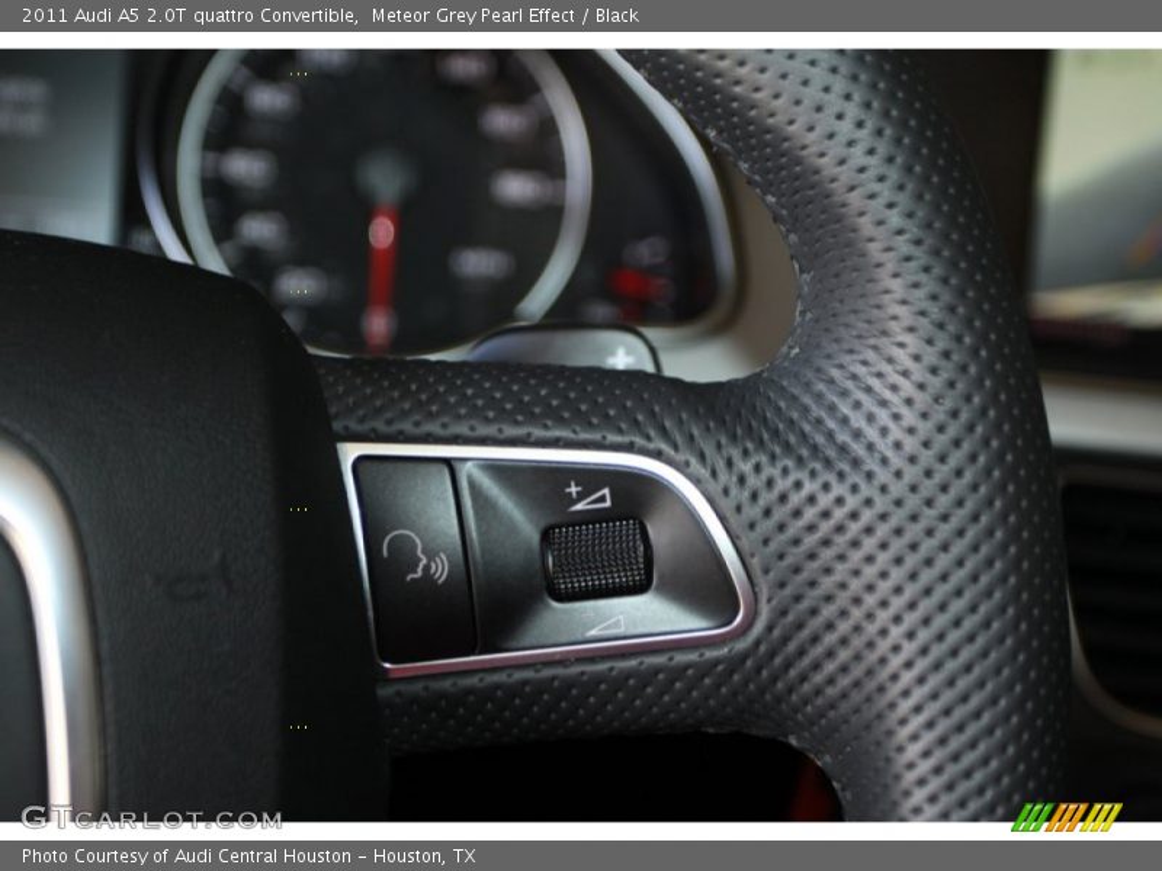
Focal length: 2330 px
> distance from camera to the red gauge needle at pixel [381, 277]?
[A] 3.7 inches [B] 27.5 inches [C] 7.2 inches [D] 14.1 inches
B
> the tachometer gauge at pixel [388, 190] or the voice command button nearer to camera
[A] the voice command button [B] the tachometer gauge
A
> Is distance camera to the button panel smaller than 30 inches?
[A] No [B] Yes
B
> Need depth of pixel [543, 659] from the camera.
[A] 13.2 inches [B] 9.0 inches
A
> Find the distance between pixel [494, 491] and the camera.
[A] 13.1 inches [B] 7.0 inches
A
